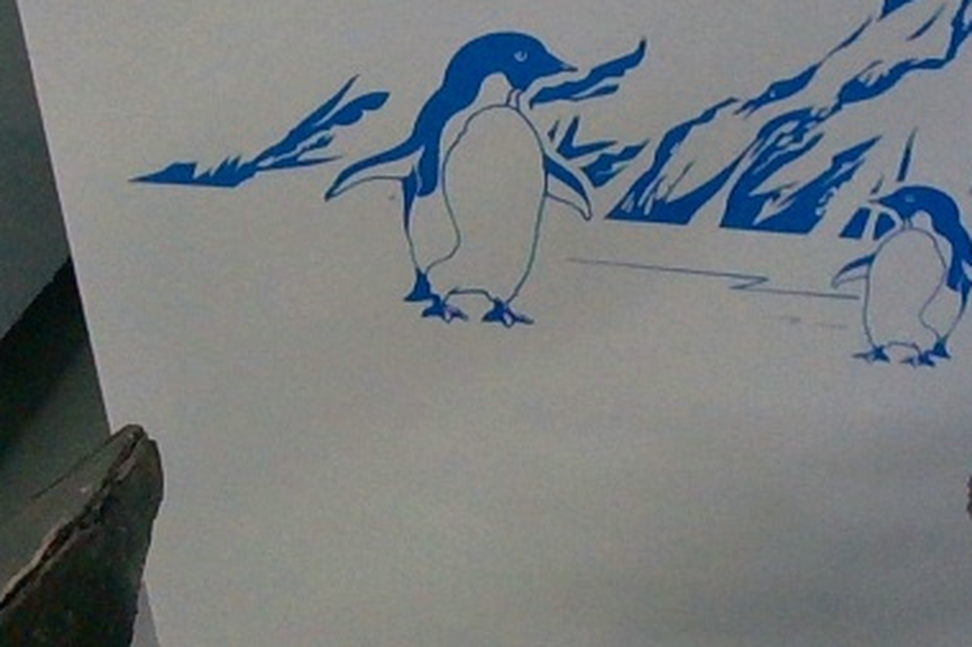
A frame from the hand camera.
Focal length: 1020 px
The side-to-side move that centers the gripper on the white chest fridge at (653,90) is 5.3 cm to the right.
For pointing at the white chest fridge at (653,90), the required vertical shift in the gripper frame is down.
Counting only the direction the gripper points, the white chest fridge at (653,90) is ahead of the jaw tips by 25.0 cm.
